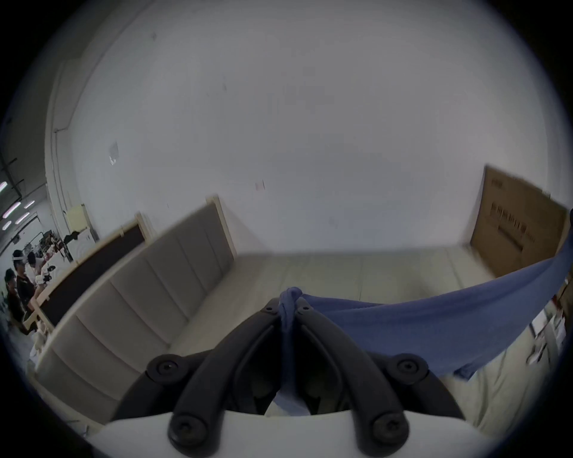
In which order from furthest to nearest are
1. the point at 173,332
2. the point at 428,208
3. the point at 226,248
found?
the point at 226,248 → the point at 428,208 → the point at 173,332

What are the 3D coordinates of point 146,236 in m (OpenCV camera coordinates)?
(-1.176, 0.054, 1.111)

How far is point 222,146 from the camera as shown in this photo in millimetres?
723

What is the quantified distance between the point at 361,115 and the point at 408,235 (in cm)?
61.5

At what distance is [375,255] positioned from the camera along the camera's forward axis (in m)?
0.769

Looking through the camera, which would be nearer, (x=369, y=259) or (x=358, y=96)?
(x=358, y=96)

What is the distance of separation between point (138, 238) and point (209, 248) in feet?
2.902

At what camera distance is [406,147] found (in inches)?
21.75

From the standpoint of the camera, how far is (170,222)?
1033 mm

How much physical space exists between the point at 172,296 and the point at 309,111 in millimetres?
913

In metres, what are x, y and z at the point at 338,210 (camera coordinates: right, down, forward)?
(0.239, -0.092, 0.759)

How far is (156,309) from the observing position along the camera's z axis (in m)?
0.437

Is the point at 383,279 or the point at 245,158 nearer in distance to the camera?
the point at 383,279

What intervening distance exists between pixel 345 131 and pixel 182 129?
2.724 ft

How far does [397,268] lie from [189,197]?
1.175 meters

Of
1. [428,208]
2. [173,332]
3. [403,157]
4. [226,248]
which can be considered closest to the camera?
[173,332]

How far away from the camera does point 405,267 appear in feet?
2.102

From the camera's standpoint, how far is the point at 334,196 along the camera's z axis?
734 millimetres

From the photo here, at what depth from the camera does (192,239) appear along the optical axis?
2.168 feet

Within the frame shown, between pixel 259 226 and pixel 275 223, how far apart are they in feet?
0.304

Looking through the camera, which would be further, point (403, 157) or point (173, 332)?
point (403, 157)

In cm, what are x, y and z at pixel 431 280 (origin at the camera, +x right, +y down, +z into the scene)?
(62.0, 21.7, 53.0)

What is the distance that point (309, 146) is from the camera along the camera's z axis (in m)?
0.656
